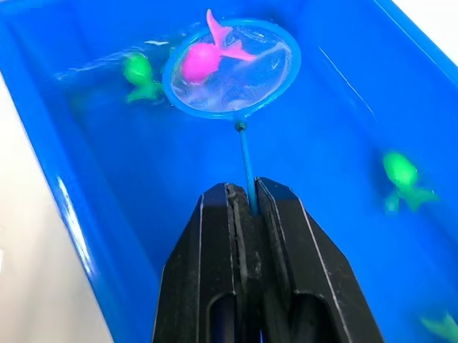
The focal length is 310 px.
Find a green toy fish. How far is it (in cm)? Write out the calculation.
Position in the image: (400, 171)
Edge pixels: (409, 161), (412, 210)
Span in the image = √((412 - 409)² + (210 - 161)²) = 49 px
Actual span ≈ 2.9 cm
Depth = focal length · actual span / span in the image = 310 · 2.9 / 49 = 18.3 cm
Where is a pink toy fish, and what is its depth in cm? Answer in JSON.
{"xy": [203, 57], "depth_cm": 16.5}
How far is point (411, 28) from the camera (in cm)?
15.9
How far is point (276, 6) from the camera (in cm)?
22.2
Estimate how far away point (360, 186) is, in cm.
18.5
